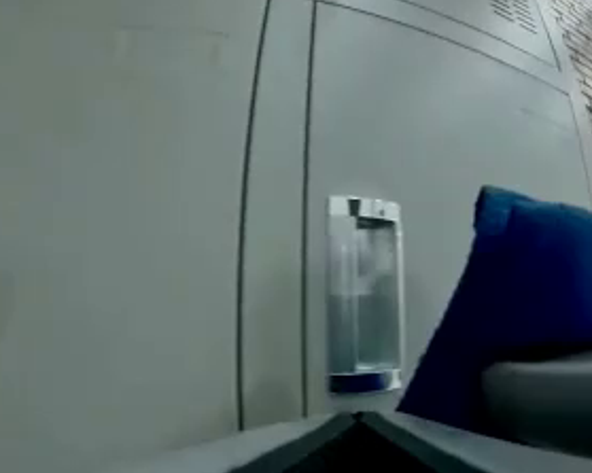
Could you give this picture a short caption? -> Locker recess beside draped fabric
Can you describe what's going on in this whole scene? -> The view is tilted and shows a large, plain grey surface divided by dark vertical seams, with a pale-framed rectangular fitting set into it. Dark blue fabric hangs at the right, and the dark tips of a gripper poke in at the bottom.
Distance of the point at (x=363, y=293) from the lens? -> About 0.167 m
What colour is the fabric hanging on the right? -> Dark blue
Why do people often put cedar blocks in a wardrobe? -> The scent of cedar helps keep moths away from clothes.
